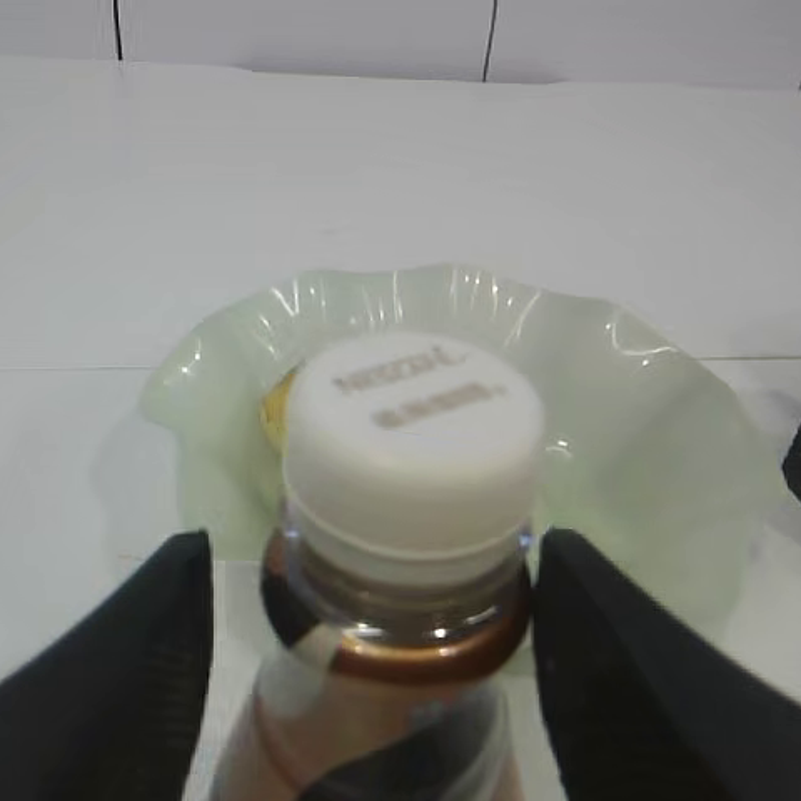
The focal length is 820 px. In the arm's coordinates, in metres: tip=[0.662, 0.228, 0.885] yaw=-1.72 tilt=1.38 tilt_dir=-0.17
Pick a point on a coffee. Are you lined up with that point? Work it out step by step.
Coffee: pixel (411, 451)
Going straight down, the gripper lands at: (375, 590)
Offset right in the picture ~ -0.001 m
Offset up in the picture ~ -0.012 m (measured in the arm's xy plane; from this camera angle, the point appears above the landing spot)
Picture right, in the arm's axes = (cos(yaw), sin(yaw)) = (cos(-1.72), sin(-1.72)) = (-0.149, -0.989)
Picture up, in the arm's axes = (-sin(yaw), cos(yaw)) = (0.989, -0.149)
Move = offset right * picture right + offset up * picture up = -0.001 * (-0.149, -0.989) + (-0.012) * (0.989, -0.149) = (-0.012, 0.003) m
New position = tip + move = (0.662, 0.228) + (-0.012, 0.003) = (0.650, 0.231) m
Distance to move = sqrt((-0.012)**2 + 0.003**2) = 0.012 m
Lined up (within 0.02 m)? 0.012 < 0.02, so yes
